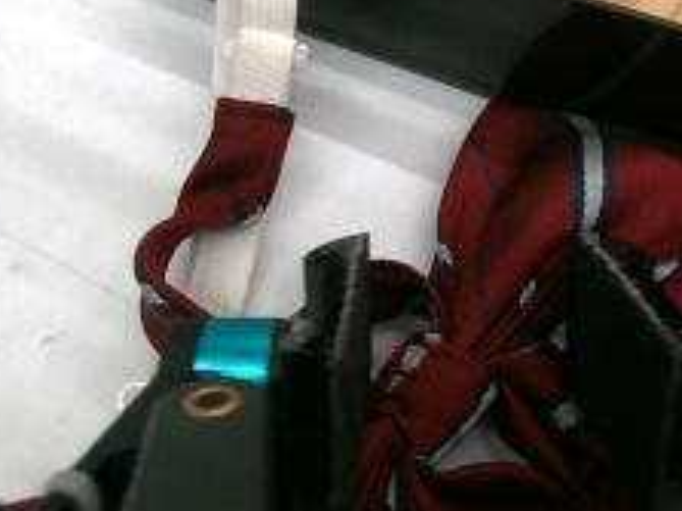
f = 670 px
the black tray @ (399, 4) camera distance - 0.133 meters
point (518, 38) range from camera - 0.120 meters
more distant: point (518, 472) or point (417, 53) - point (417, 53)
point (518, 114) observed depth - 0.126 meters
viewer distance to point (460, 469) - 0.084 meters
true distance point (249, 81) to the black tray @ (399, 4) - 0.035 meters
camera range to point (337, 405) - 0.070 meters
line length point (460, 469) to point (417, 53) - 0.090 meters
